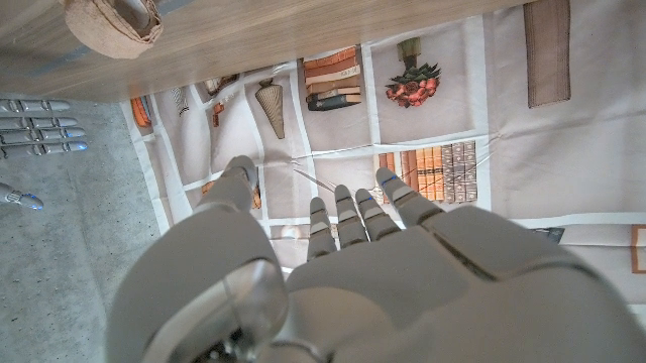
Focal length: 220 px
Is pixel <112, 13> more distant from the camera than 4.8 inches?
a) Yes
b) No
a
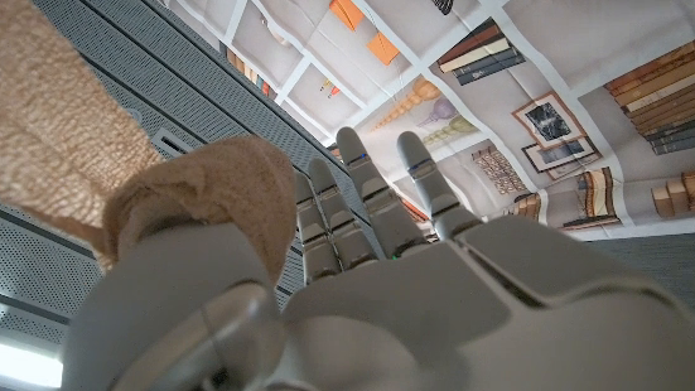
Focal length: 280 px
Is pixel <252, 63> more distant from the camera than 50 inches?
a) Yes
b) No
b
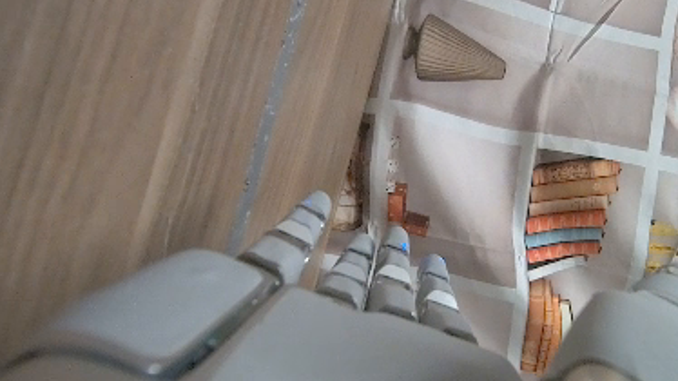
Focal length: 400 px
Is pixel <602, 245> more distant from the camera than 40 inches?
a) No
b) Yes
a
